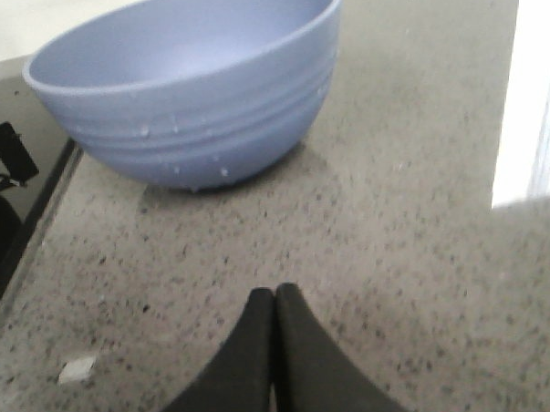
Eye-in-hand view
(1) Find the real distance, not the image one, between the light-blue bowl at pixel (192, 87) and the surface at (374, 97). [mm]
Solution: 155 mm
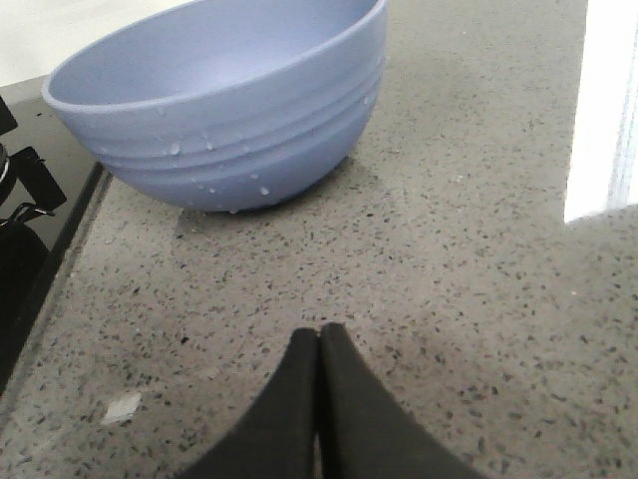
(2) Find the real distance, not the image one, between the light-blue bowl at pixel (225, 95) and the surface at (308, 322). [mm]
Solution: 81 mm
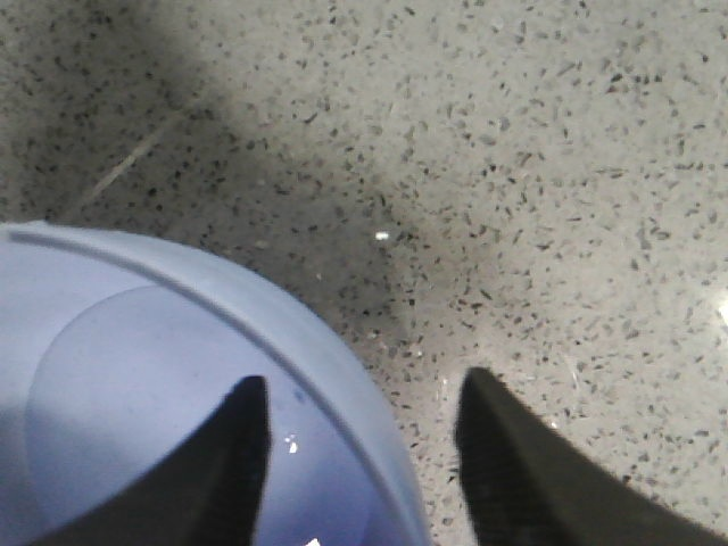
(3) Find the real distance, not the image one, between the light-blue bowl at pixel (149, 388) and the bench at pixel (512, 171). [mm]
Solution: 122 mm
